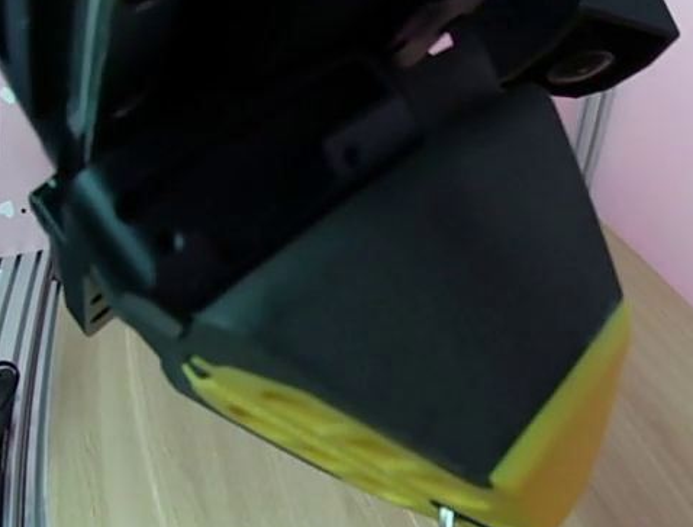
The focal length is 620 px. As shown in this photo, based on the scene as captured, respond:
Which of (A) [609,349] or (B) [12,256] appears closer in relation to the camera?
(A) [609,349]

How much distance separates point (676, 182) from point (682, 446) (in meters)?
0.358

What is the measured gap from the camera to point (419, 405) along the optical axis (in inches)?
2.51

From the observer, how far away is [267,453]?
17.98 inches

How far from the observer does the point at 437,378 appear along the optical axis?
6.5 centimetres

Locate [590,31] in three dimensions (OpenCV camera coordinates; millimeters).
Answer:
(50, -50, 114)

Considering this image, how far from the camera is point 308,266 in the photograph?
0.205ft

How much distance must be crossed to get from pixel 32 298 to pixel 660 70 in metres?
0.806

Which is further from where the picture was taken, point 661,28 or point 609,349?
point 661,28

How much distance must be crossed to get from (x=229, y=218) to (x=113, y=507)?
1.375ft

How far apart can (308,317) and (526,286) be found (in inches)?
1.15

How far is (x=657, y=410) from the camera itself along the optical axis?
1.654 ft

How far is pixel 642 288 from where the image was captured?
67.1 centimetres

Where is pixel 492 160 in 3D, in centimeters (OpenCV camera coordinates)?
(1.9, -1.3, 7.7)

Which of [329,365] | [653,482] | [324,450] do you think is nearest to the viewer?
[329,365]

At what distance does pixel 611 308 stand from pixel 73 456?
46.9 centimetres

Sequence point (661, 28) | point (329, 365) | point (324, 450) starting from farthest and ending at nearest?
point (661, 28)
point (324, 450)
point (329, 365)

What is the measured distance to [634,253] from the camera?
0.735 meters

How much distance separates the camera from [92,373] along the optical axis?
51.9cm

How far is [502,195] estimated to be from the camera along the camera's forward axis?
7.6 cm

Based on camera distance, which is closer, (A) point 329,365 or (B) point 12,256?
(A) point 329,365

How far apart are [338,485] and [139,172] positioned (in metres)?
0.411

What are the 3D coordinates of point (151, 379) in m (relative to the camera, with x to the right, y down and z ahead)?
(-0.175, 0.099, 0.515)
